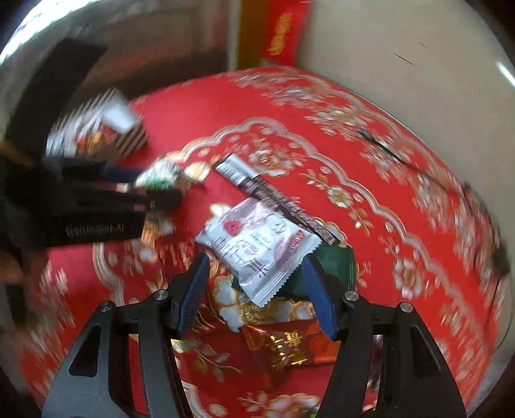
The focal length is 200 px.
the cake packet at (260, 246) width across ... 6.7cm
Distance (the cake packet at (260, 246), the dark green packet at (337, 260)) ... 6.6cm
